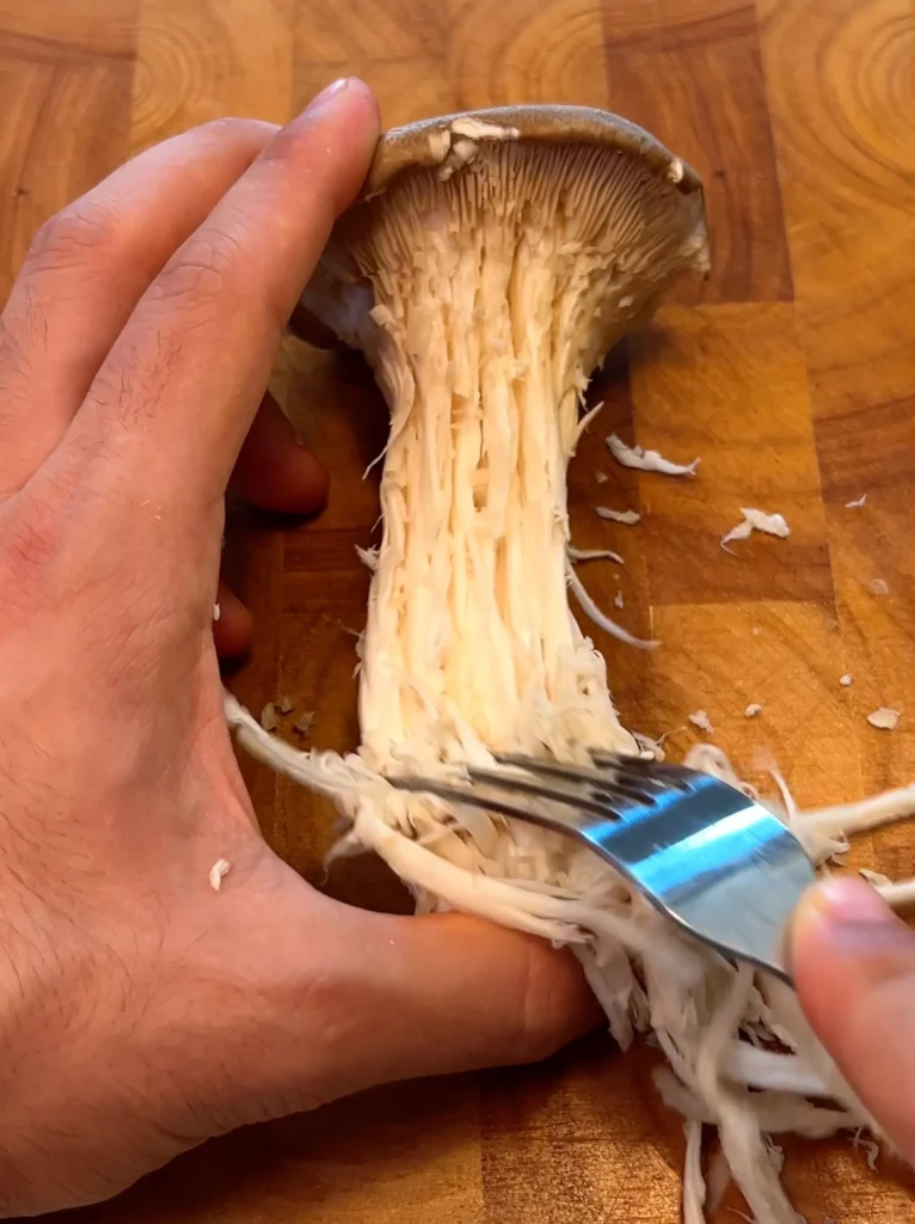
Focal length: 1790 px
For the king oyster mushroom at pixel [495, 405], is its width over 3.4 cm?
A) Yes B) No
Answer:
A
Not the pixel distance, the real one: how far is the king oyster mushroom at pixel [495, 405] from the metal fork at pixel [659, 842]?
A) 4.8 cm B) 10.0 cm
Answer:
B
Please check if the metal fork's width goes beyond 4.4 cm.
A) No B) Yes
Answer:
A
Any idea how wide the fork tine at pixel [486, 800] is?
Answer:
0.4 cm
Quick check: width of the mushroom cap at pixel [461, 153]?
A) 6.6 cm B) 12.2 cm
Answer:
A
